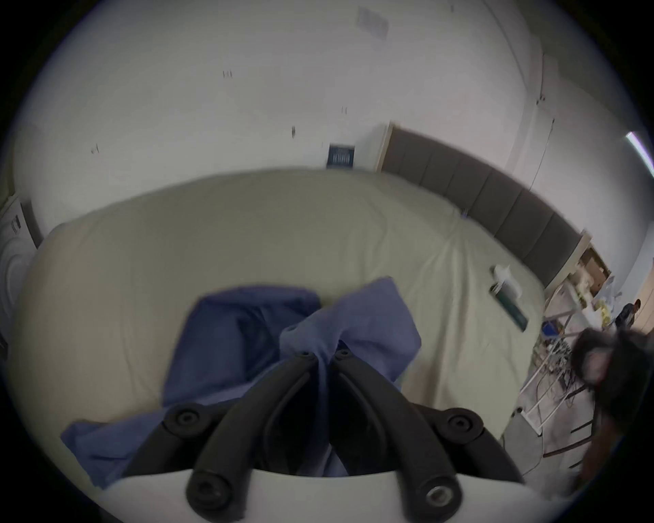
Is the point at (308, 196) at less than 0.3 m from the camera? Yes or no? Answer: no
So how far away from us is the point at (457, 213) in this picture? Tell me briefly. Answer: The point at (457, 213) sits 71.8 cm from the camera.
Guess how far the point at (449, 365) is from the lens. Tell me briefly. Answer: The point at (449, 365) is at a depth of 24.0 cm.
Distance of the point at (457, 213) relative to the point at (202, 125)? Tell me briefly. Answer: The Euclidean distance from the point at (202, 125) to the point at (457, 213) measures 116.6 cm.
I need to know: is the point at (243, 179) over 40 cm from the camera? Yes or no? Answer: yes
